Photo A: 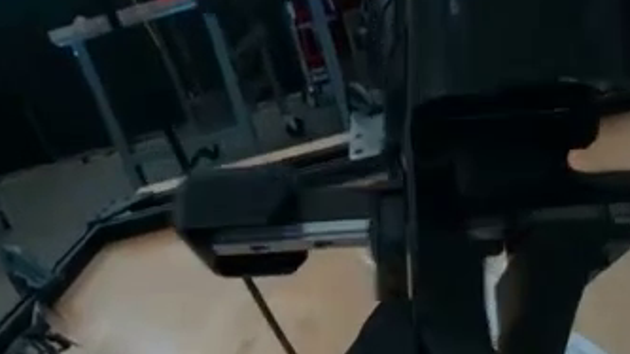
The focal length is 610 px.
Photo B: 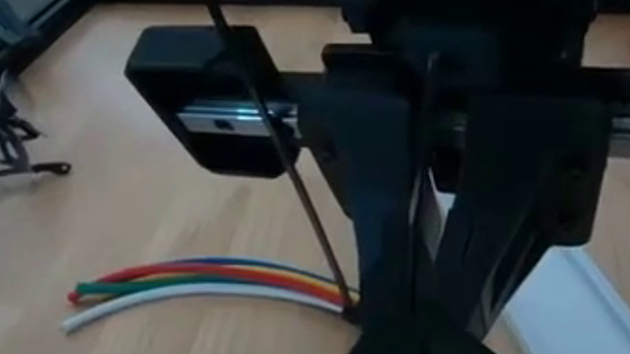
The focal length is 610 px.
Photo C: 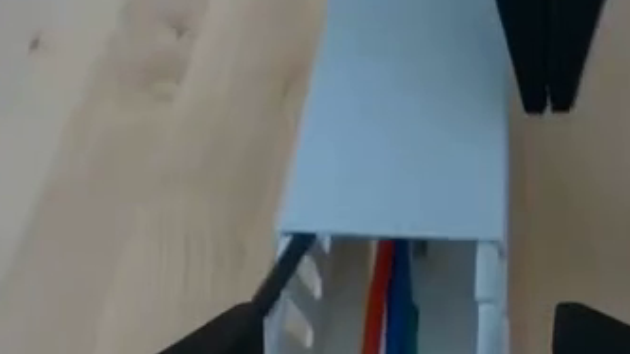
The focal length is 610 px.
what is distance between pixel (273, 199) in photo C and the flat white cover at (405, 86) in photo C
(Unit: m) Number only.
0.07
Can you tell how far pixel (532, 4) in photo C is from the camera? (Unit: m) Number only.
0.12
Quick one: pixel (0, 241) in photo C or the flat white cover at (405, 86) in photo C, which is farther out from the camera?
pixel (0, 241) in photo C
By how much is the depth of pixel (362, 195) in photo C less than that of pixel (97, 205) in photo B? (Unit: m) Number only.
0.22
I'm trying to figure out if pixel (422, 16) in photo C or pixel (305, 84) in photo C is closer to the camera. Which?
pixel (422, 16) in photo C
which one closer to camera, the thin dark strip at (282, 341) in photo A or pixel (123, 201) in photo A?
thin dark strip at (282, 341) in photo A
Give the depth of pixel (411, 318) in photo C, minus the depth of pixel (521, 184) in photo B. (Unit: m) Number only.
0.03
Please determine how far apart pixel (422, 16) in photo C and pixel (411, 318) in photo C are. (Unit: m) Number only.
0.08
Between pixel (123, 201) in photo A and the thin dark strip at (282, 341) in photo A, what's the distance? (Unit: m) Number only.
0.40
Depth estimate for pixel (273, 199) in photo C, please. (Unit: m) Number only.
0.20
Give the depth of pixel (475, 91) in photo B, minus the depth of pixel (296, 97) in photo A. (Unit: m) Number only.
-3.60
